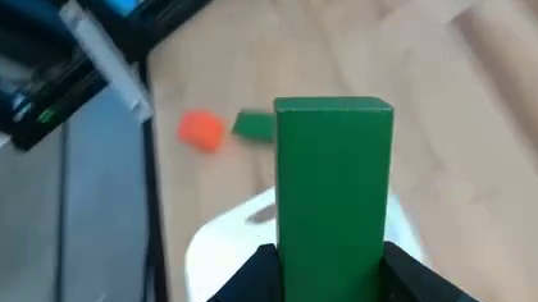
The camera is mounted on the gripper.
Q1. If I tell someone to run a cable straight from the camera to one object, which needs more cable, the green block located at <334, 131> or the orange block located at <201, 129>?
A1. The orange block

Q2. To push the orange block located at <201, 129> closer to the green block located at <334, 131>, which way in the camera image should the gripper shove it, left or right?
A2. Right

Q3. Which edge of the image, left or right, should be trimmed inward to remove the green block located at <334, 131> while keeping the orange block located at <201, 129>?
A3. Right

